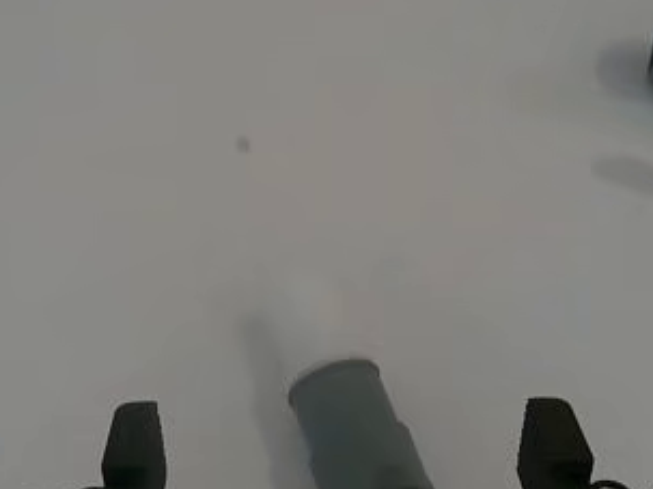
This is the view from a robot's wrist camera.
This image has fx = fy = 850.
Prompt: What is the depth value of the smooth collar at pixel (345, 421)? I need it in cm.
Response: 20.5

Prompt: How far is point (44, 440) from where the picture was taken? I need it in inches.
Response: 8.5

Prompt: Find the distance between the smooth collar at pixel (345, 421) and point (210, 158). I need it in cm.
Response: 10.6

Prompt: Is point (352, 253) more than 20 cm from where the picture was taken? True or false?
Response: True.

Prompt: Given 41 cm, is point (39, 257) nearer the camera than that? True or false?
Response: True.

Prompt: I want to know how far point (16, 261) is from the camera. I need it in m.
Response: 0.246

